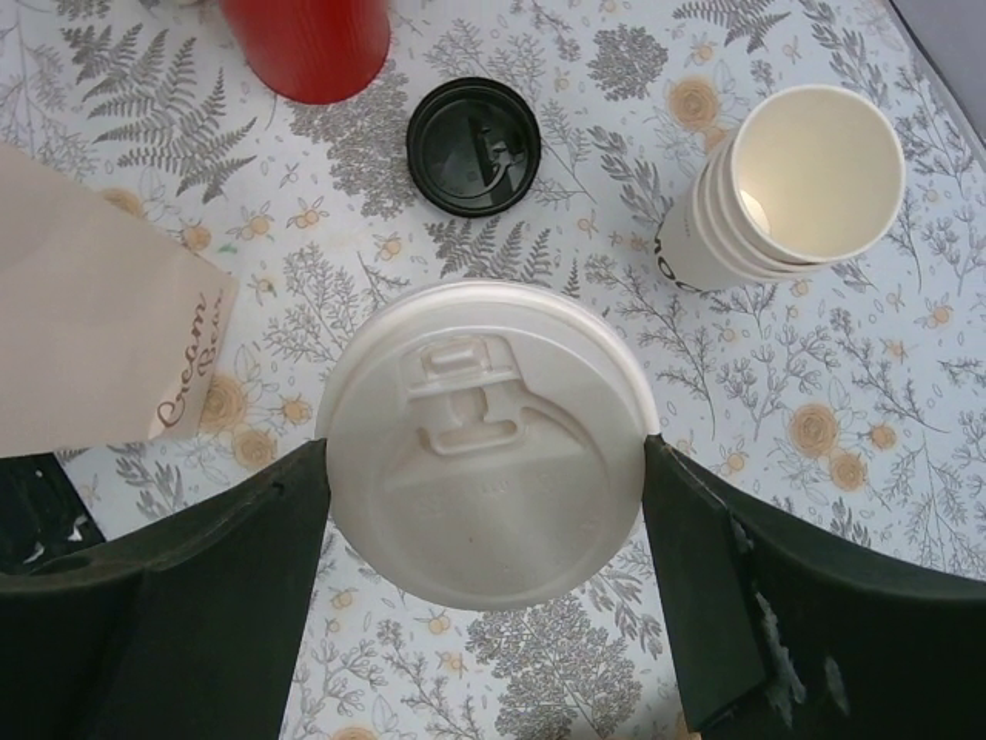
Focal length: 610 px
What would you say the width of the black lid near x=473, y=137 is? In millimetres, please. 91 millimetres
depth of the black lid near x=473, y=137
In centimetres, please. 42.1 centimetres
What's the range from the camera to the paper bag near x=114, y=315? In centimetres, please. 28.3 centimetres
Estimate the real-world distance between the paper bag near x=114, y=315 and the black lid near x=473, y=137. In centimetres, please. 25.5 centimetres
